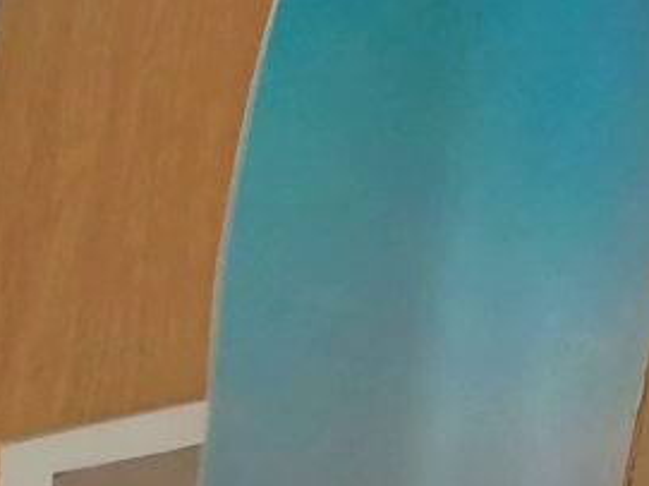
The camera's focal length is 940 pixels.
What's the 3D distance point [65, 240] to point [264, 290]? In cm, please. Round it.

60

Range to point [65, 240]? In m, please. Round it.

0.67

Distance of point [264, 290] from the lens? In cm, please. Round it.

9

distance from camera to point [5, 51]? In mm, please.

793

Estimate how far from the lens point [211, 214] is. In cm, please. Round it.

61

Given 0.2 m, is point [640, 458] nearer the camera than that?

no

